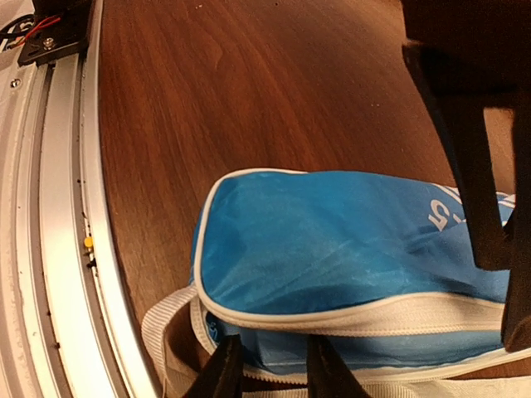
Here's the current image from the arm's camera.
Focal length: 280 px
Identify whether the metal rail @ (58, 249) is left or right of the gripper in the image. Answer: left
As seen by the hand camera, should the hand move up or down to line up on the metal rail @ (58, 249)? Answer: up
